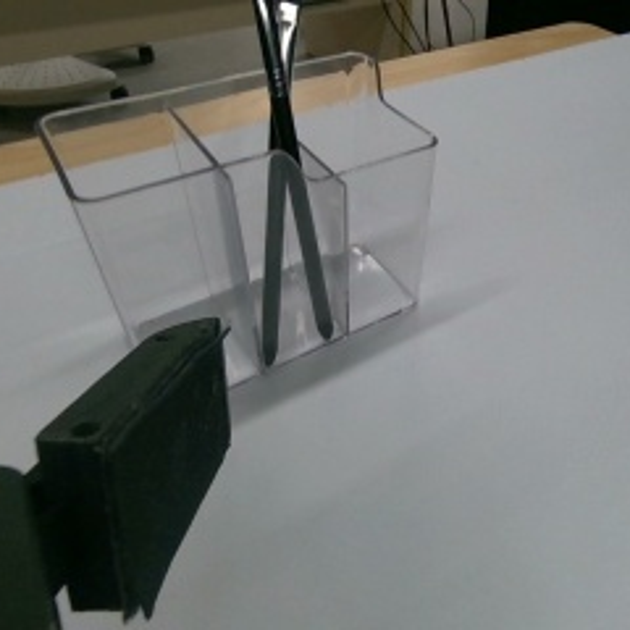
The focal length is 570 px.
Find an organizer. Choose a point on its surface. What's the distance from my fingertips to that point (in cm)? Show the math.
Where the fingertips would meet: pixel (438, 352), depth ≈ 11.4 cm
Organizer: pixel (161, 156), depth ≈ 21.4 cm
Ahead = object depth − fingertip depth = 21.4 − 11.4 = 10.0 cm
Right of the fingertips ≈ -9.5 cm
Down from the fingertips ≈ -6.7 cm
Straight-line distance = √(ahead² + right² + down²) = √(10.0² + (-9.5)² + (-6.7)²) = 15.3 cm
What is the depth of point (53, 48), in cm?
119.5
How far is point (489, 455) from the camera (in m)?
0.219
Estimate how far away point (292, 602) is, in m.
0.178
